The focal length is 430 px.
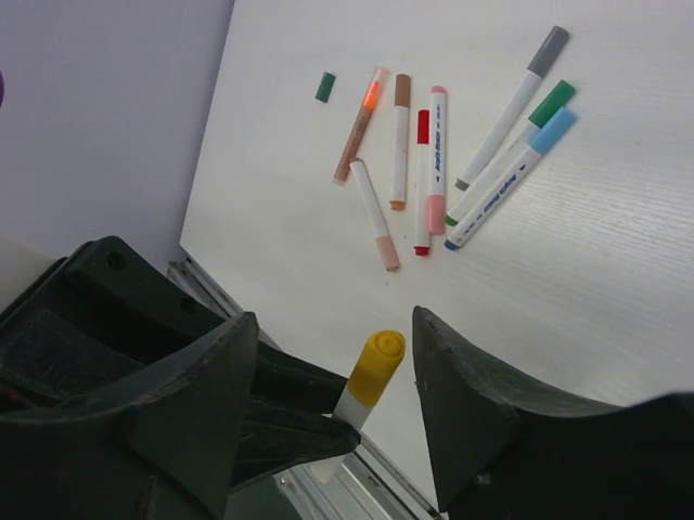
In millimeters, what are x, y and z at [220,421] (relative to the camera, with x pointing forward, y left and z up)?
(104, 31, -39)

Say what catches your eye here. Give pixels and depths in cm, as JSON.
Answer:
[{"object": "loose dark green cap", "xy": [325, 87], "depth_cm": 46.6}]

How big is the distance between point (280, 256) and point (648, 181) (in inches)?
14.86

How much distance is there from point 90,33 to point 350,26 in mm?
408

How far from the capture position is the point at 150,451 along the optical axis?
6.8 cm

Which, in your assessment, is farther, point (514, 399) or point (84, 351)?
point (84, 351)

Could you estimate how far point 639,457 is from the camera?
37mm

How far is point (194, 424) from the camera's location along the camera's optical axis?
87mm

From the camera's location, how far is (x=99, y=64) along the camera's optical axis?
62.2 cm

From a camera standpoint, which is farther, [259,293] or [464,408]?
[259,293]

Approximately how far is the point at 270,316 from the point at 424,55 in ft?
1.08

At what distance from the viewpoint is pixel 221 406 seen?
10.4 cm

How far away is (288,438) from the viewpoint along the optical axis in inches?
6.33

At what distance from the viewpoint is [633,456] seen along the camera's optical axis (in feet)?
0.12

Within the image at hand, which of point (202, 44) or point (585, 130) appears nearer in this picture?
point (585, 130)

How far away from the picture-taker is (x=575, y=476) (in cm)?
4.7

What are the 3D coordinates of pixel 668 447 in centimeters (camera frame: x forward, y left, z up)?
(3.4, -2.5, -1.5)

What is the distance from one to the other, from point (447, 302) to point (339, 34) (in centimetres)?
32.3
